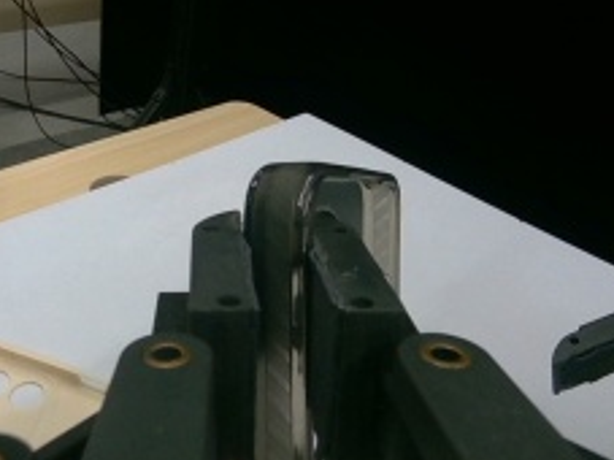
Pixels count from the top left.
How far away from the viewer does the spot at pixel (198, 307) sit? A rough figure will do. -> 8 centimeters
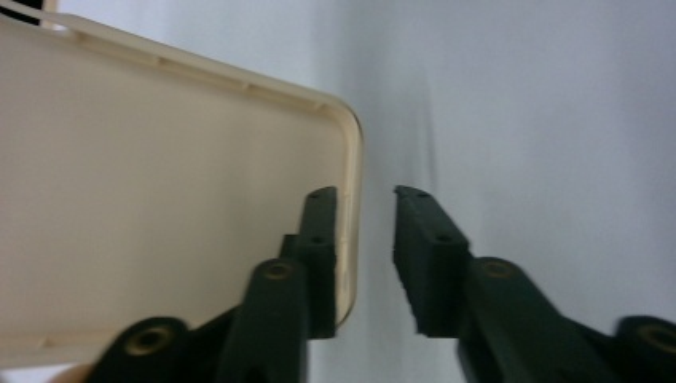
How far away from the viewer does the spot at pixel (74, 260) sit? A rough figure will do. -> 10 centimeters
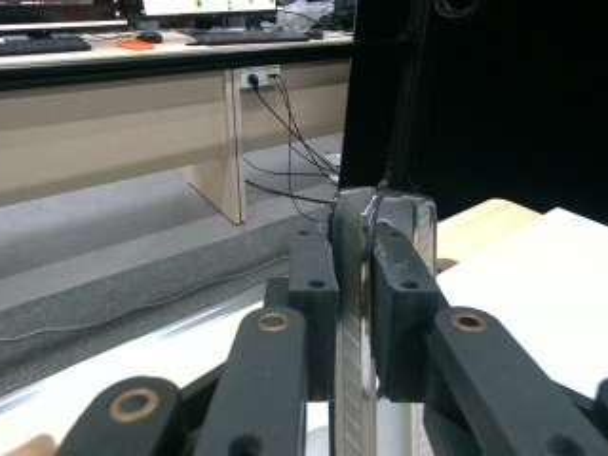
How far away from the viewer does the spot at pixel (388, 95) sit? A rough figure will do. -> 143 centimeters
